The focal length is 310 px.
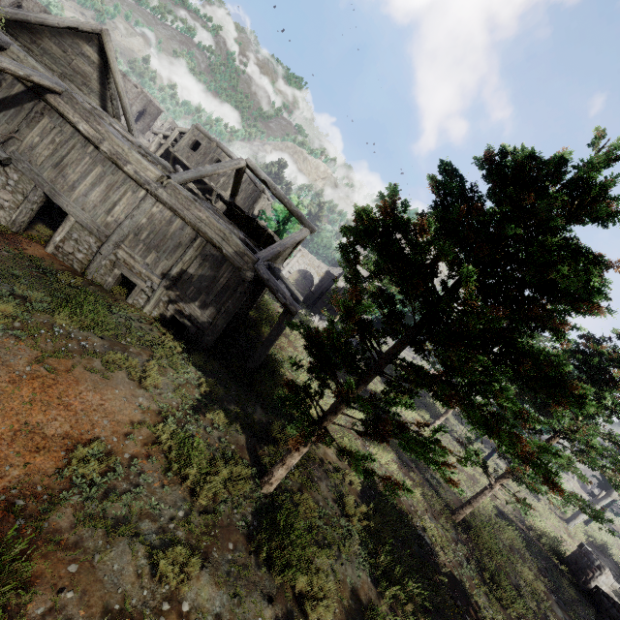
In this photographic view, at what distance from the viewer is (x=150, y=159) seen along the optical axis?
540 inches

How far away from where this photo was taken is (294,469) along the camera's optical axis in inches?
369

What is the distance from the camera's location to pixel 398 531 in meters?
9.62

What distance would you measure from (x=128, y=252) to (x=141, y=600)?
10.4 meters

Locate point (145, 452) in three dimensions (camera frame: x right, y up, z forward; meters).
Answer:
(-3.55, -3.09, 6.71)

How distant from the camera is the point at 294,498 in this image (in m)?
8.20

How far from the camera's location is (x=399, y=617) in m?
7.37

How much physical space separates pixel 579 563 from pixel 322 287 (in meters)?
34.5

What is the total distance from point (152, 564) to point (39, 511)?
6.31ft

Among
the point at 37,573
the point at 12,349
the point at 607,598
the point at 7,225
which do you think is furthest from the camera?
the point at 607,598

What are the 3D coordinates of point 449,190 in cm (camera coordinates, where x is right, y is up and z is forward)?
(304, 260, 673)

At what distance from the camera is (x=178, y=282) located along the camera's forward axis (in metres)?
11.8

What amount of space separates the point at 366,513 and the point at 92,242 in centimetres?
1343

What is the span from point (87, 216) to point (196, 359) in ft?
22.3

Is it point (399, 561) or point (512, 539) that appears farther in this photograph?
point (512, 539)

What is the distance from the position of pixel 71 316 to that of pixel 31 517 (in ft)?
17.0

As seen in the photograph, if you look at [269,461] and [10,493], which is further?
[269,461]

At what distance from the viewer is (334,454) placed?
38.3ft

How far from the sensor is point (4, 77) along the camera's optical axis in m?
11.0

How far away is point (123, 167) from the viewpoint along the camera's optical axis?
11.3m

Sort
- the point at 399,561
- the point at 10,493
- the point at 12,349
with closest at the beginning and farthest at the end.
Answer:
the point at 10,493 → the point at 12,349 → the point at 399,561

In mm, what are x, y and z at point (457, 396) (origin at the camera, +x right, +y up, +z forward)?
(2653, -1557, 5566)

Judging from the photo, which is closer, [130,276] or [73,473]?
[73,473]
